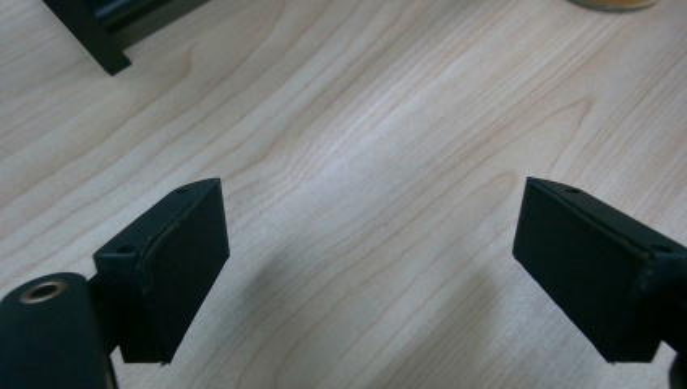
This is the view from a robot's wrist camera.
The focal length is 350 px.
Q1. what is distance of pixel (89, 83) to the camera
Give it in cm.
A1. Around 15.9cm.

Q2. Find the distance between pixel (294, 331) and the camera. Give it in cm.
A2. The camera is 11.3cm from pixel (294, 331).

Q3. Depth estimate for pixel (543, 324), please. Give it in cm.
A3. 11.3cm or so.

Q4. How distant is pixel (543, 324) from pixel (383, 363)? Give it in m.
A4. Looks like 0.054m.

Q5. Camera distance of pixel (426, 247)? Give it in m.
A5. The depth is 0.125m.

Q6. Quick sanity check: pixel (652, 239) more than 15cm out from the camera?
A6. no

